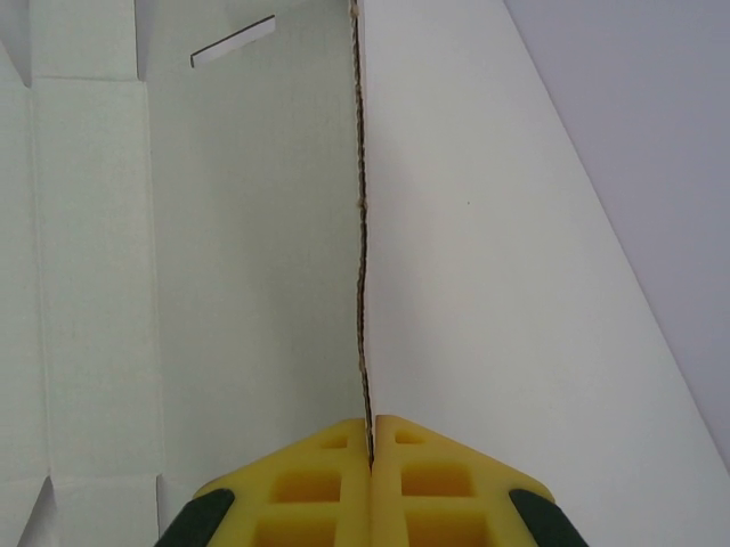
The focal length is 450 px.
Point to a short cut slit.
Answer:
[233, 40]

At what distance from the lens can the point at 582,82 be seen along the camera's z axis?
475 mm

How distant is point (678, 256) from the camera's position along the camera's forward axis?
445 millimetres

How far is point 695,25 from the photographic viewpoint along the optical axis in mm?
388

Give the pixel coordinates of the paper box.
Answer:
[194,285]

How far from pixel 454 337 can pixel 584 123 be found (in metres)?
0.320

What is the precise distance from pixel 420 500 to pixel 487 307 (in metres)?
0.298

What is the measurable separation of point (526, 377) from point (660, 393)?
200 millimetres

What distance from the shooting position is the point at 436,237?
0.340 meters

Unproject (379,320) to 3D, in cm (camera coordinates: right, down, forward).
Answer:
(0.8, 3.1, 28.8)

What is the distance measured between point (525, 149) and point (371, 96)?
18.5 centimetres

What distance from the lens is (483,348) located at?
1.087 ft

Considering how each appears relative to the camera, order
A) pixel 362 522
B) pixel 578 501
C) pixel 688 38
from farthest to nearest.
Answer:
pixel 688 38
pixel 578 501
pixel 362 522

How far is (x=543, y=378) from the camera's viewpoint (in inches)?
14.05

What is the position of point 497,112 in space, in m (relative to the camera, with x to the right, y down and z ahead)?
(0.129, -0.160, 0.440)

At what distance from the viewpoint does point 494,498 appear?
0.201ft

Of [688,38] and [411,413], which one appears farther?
[688,38]

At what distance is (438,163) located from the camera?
1.206 feet

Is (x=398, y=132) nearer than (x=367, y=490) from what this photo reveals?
No
